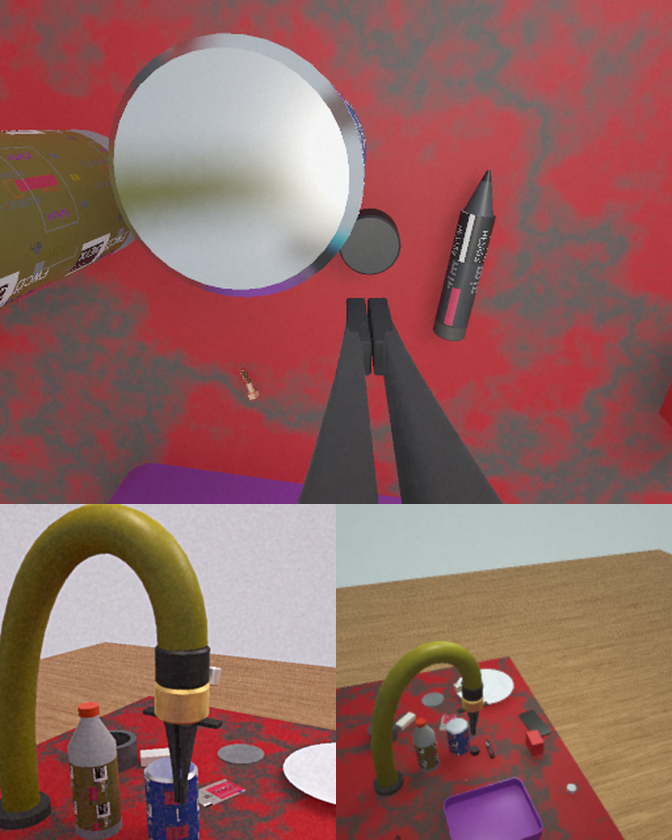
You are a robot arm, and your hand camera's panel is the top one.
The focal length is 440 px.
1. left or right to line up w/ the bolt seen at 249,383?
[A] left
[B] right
A
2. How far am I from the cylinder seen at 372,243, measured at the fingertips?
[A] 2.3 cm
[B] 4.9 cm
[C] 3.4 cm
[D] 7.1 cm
D
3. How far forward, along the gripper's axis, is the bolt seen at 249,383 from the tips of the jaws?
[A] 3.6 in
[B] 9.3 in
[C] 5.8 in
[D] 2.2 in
A
